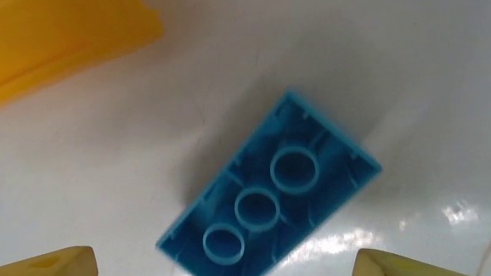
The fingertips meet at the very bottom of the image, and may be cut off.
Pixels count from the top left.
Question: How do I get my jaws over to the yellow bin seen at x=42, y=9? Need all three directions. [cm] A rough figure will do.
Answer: left 4 centimetres, up 7 centimetres, forward 1 centimetre

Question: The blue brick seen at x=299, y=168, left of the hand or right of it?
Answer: right

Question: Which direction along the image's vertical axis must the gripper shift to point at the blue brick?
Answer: up

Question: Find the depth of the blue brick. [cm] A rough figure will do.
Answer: 10 centimetres

